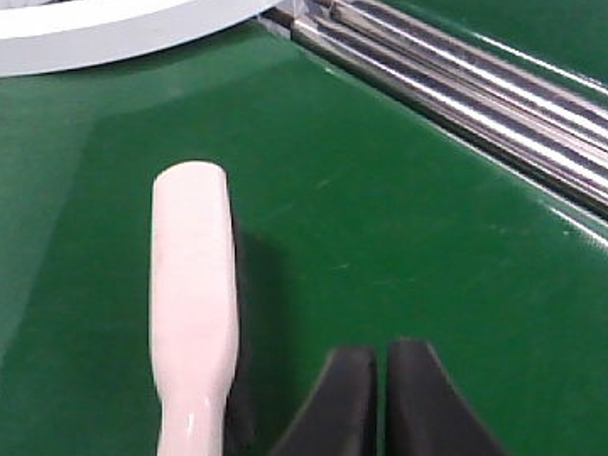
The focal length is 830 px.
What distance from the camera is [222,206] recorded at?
0.41 m

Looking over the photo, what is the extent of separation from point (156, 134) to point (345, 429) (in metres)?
0.47

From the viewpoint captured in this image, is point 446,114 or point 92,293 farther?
point 446,114

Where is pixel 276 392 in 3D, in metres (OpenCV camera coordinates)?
(-0.013, 0.076, 0.393)

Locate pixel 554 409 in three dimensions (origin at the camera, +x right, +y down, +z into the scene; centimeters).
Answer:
(11.1, 8.0, 36.5)

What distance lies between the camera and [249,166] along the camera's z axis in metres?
0.52

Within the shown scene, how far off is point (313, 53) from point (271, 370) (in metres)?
0.29

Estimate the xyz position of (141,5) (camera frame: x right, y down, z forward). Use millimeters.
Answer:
(-115, -158, 599)

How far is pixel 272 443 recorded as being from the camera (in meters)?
0.37

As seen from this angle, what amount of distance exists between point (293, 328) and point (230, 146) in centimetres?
15.7

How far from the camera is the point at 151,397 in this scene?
0.40 m

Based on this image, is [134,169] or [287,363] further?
[134,169]

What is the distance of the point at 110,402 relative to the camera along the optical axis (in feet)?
1.32

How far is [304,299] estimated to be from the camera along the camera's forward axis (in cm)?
43.2

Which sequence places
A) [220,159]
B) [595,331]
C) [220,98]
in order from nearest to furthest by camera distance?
[595,331] < [220,159] < [220,98]

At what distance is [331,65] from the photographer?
1.929ft

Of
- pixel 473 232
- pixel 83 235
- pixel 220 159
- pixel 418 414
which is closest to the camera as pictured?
pixel 418 414

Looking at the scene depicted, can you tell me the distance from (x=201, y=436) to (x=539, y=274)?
7.93 inches

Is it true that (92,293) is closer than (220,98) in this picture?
Yes

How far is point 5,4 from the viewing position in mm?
1032

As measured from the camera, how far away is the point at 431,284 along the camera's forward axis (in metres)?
0.43

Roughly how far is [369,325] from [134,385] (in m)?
0.12

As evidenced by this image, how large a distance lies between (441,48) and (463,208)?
0.17m
